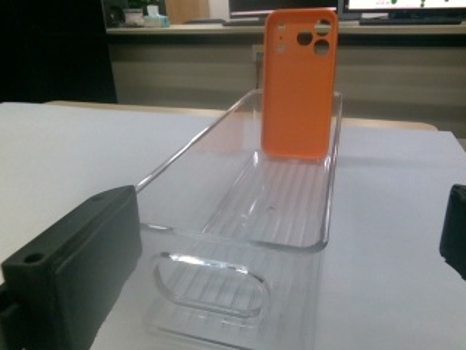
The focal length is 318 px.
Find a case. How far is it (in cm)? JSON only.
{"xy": [300, 82], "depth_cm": 33.7}
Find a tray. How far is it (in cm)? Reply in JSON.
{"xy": [208, 139], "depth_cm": 24.2}
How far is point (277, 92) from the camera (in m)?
0.344
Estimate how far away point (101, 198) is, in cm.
8.0
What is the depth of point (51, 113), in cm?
54.4
